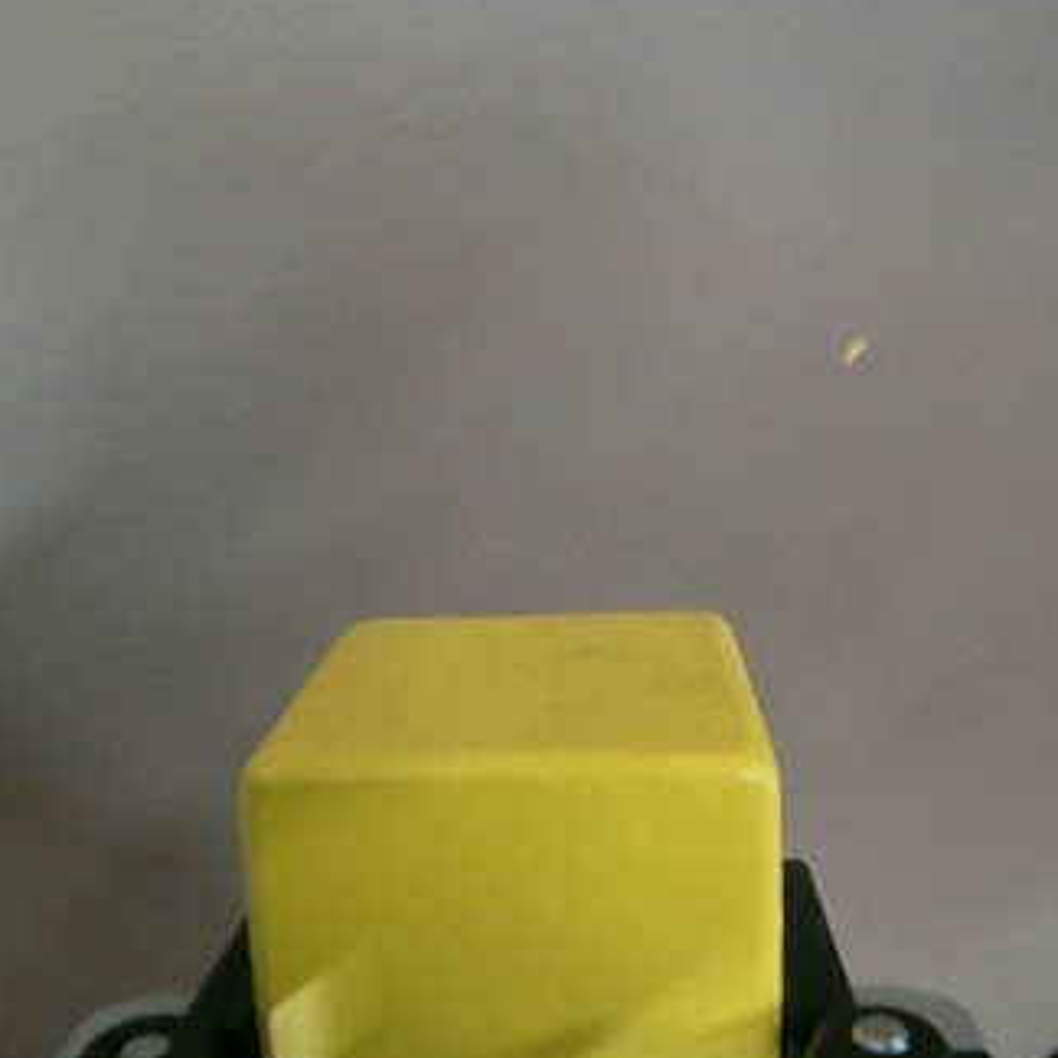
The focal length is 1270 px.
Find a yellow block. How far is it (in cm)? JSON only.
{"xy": [511, 827], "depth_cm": 11.2}
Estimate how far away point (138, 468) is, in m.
0.337
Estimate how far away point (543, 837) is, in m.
0.112
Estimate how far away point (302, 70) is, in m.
0.308
